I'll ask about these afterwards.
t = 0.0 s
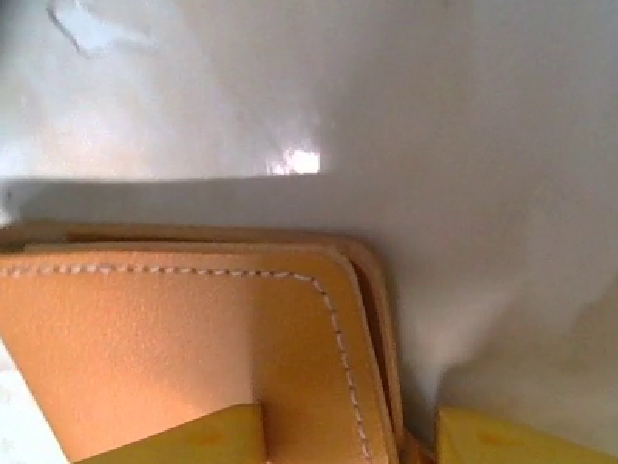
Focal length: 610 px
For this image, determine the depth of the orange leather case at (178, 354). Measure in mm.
roughly 96 mm
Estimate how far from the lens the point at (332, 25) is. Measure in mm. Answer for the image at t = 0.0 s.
roughly 66 mm
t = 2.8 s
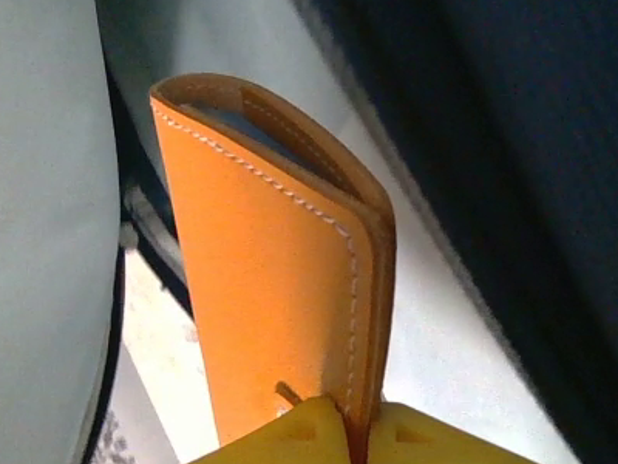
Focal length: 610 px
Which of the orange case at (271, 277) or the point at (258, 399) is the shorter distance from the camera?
the orange case at (271, 277)
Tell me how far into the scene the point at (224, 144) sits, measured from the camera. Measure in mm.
roughly 95 mm
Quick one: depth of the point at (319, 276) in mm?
roughly 88 mm
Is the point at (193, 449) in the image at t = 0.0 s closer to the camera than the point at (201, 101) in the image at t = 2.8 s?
yes
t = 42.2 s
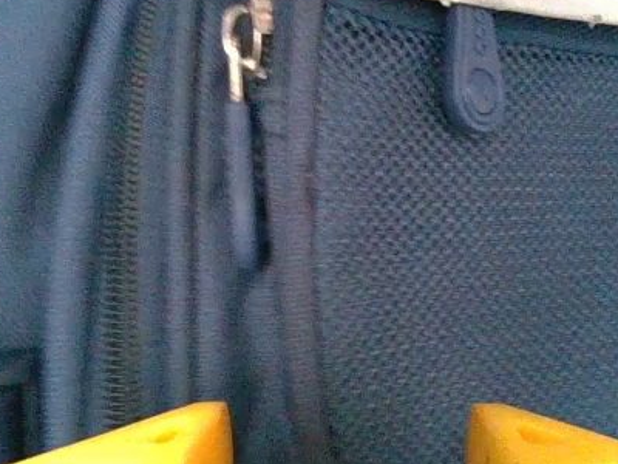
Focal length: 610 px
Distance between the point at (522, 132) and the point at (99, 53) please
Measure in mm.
roughly 80 mm
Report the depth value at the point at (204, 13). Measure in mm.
roughly 104 mm
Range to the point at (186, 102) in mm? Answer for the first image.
roughly 81 mm
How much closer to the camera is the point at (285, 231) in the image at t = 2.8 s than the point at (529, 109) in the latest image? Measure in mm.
24 mm
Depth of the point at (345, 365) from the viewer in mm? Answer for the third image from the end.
roughly 84 mm
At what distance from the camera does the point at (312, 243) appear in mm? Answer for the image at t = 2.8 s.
roughly 86 mm
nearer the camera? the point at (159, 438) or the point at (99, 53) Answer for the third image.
the point at (159, 438)
